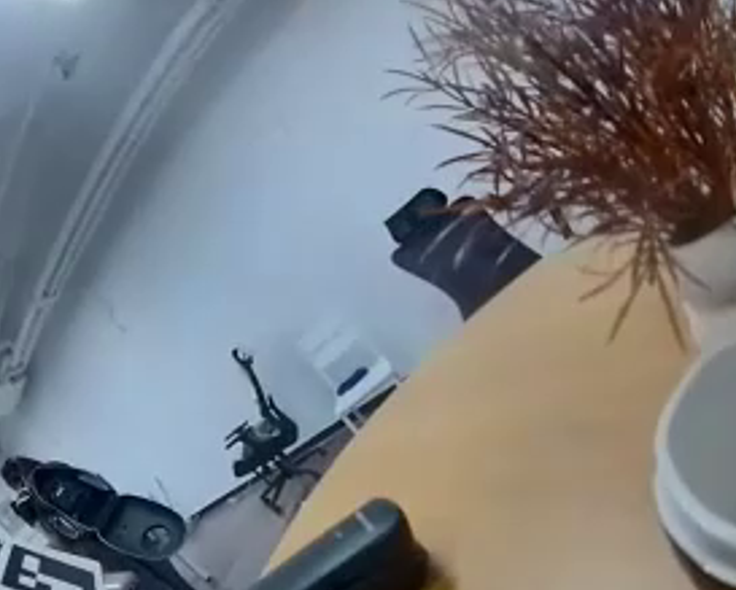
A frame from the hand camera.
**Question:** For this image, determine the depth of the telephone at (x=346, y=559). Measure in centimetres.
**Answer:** It's roughly 19.7 cm from the lens.

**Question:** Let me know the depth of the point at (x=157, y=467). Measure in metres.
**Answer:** The camera is 3.818 m from the point at (x=157, y=467).

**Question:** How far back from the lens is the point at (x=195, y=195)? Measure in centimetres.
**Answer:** Roughly 308.1 cm.

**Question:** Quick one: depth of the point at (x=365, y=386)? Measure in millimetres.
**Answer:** 2227 mm or so.

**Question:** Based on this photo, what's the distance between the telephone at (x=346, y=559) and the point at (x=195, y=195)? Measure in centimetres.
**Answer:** Around 331.9 cm.

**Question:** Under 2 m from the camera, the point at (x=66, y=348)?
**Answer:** No.

